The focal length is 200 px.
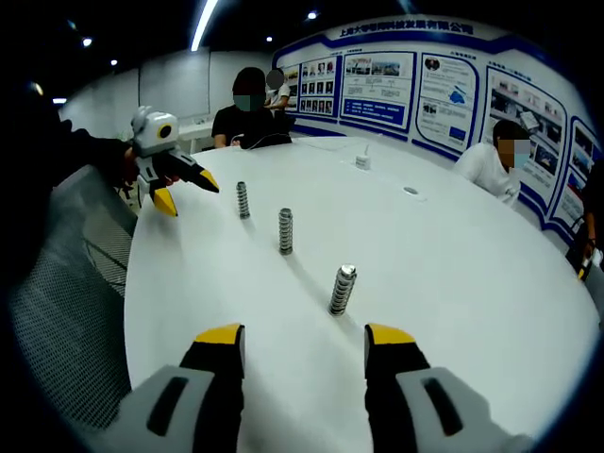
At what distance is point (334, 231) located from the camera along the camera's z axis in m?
0.28

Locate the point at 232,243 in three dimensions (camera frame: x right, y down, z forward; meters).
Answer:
(-0.096, 0.013, 0.251)

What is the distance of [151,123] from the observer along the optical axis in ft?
0.65

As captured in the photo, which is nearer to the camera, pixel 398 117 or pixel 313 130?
pixel 398 117

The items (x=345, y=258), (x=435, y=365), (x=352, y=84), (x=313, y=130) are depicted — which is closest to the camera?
(x=435, y=365)

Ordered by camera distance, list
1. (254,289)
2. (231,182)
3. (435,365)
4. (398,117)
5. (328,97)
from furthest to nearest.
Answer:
1. (328,97)
2. (398,117)
3. (231,182)
4. (254,289)
5. (435,365)

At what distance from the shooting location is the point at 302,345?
14.9 cm

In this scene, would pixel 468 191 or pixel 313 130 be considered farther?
pixel 313 130

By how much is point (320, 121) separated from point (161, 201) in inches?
128.94

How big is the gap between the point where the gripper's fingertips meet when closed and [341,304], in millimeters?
50

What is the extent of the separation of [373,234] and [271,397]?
24.7 cm

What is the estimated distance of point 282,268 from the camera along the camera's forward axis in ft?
0.73

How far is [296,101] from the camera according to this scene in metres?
3.20

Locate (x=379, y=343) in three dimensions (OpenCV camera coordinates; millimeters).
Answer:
(36, 53, 81)

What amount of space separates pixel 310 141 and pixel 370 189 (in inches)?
22.53

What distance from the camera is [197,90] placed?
113.60 inches

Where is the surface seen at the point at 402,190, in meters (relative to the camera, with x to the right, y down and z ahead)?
(0.240, -0.108, 0.444)

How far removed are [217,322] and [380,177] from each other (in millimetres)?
502

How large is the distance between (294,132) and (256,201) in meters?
3.76

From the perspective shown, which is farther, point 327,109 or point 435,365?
point 327,109

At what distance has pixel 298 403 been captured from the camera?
0.352ft

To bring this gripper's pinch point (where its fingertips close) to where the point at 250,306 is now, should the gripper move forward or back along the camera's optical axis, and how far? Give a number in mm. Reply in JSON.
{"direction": "forward", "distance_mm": 53}

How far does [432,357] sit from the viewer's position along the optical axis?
13.1 centimetres

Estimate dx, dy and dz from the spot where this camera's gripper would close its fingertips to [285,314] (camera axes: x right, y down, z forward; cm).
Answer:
(-2.2, 1.3, 4.9)

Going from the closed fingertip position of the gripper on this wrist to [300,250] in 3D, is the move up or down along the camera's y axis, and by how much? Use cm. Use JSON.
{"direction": "up", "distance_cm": 4.1}

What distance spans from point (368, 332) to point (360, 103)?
9.232 ft

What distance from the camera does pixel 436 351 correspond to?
0.444ft
